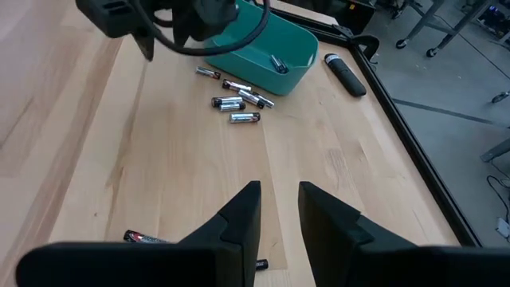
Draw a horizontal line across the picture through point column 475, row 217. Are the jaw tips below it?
No.
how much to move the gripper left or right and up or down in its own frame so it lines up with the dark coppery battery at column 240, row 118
You'd move 0.036 m left and 0.047 m down.
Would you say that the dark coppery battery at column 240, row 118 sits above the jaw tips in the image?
Yes.
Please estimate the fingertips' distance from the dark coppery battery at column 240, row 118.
Looks like 0.299 m.
